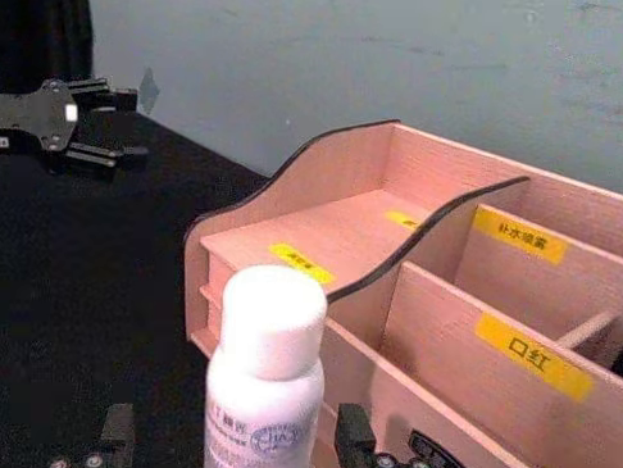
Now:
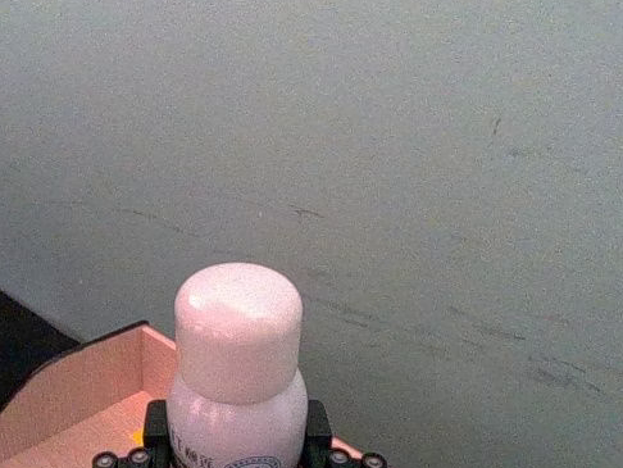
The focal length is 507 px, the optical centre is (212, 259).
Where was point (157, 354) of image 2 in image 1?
[404, 152]
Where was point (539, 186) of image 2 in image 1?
out of view
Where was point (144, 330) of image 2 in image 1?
[396, 126]
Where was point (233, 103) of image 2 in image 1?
out of view
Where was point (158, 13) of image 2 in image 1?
out of view
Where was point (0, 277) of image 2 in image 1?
[191, 129]
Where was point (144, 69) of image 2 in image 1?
out of view
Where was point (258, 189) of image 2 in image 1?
out of view
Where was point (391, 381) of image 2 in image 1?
out of view
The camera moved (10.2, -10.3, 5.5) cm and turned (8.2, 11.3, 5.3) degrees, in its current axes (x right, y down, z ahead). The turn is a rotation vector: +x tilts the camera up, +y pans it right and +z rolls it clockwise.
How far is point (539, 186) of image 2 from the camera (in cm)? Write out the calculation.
Match in image 1: out of view, so can't triangulate
Depth by eye ≈ 24.4 cm
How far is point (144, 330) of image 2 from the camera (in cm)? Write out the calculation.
Match in image 1: (396, 126)
Lens distortion: small
Corrected for the turn = (396, 126) rotated by (-8.2, -11.3, -5.3) degrees = (277, 195)
Disparity in y = 195 − 330 = -135 px
Pixels from centre = 195 − 259 = -64 px
Depth = (focal length × move down − pixels from centre × move ahead) ÷ disparity = (507 × (-10.3) − (-64) × 5.5) ÷ (-135) = (-5222.1 − (-352)) ÷ (-135) = -4870.1 ÷ (-135) = 36.1 cm
